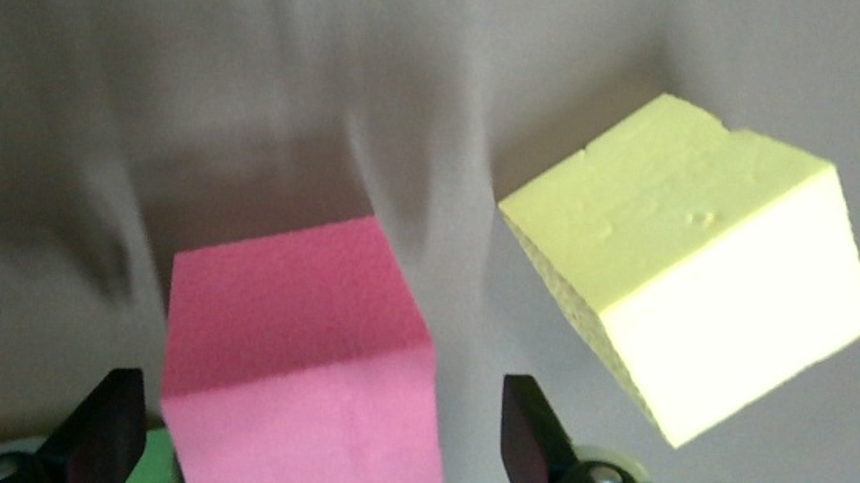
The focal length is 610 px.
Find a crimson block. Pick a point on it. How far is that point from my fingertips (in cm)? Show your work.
Where the fingertips would meet: at (324, 405), depth: about 16.4 cm
Crimson block: at (295, 372), depth: about 12.8 cm
Forward = object depth - fingertip depth = 12.8 - 16.4 = -3.6 cm
Right of the fingertips: about -0.4 cm
Down from the fingertips: about -2.1 cm
Straight-line distance = sqrt(forward^2 + right^2 + down^2) = sqrt((-3.6)^2 + (-0.4)^2 + (-2.1)^2) = 4.2 cm
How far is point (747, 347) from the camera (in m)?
0.151
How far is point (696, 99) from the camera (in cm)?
18.9
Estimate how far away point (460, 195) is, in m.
0.186
